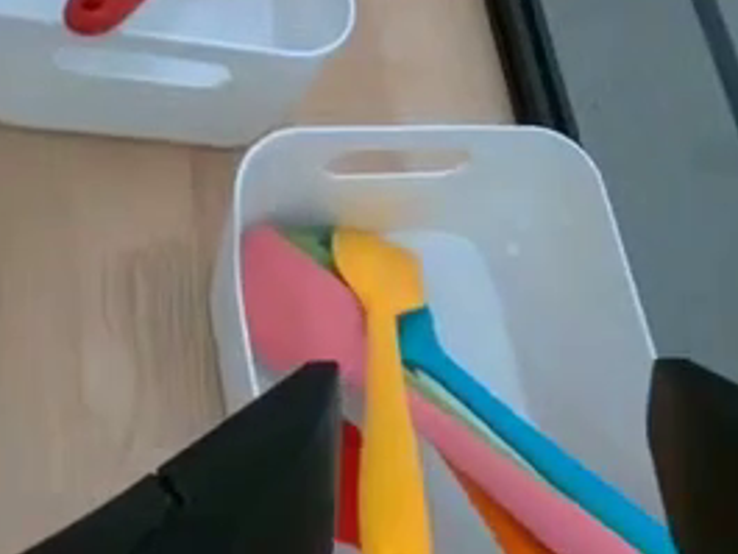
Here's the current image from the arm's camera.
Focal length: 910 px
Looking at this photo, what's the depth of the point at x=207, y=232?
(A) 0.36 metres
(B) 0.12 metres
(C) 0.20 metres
(A)
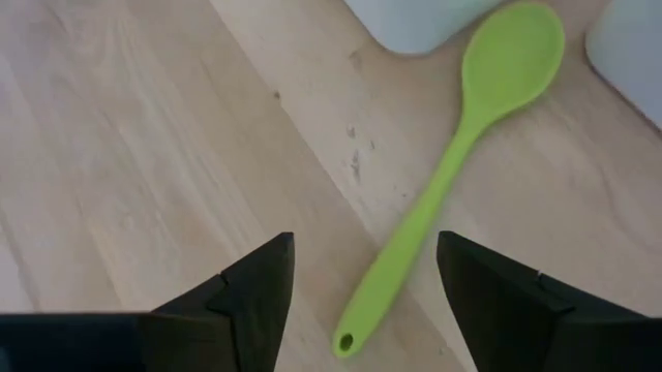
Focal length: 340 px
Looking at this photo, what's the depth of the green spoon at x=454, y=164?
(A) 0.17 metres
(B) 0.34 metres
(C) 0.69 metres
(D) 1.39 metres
(A)
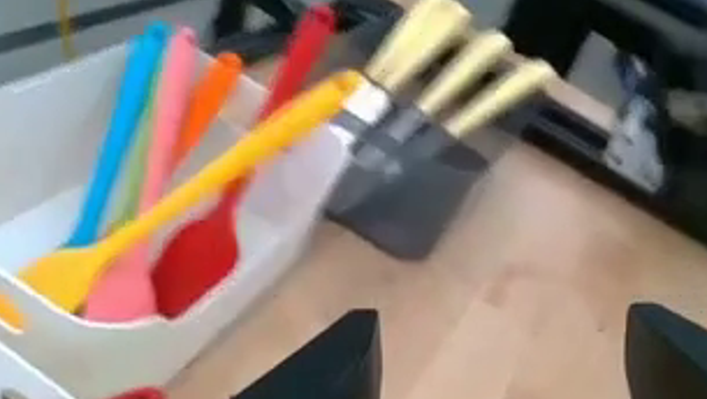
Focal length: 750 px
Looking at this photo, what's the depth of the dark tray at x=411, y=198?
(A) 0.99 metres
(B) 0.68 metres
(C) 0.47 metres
(C)
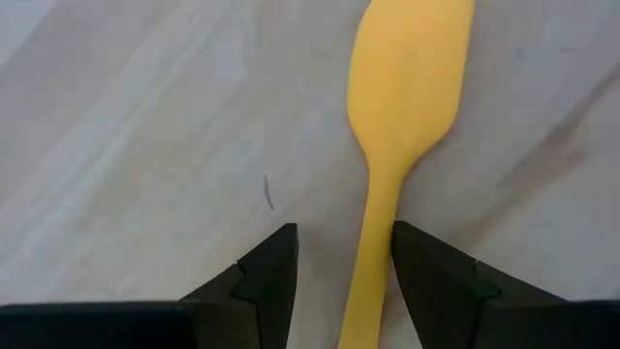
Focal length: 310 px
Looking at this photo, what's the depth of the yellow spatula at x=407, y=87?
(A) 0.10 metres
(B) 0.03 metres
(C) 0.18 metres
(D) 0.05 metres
(A)
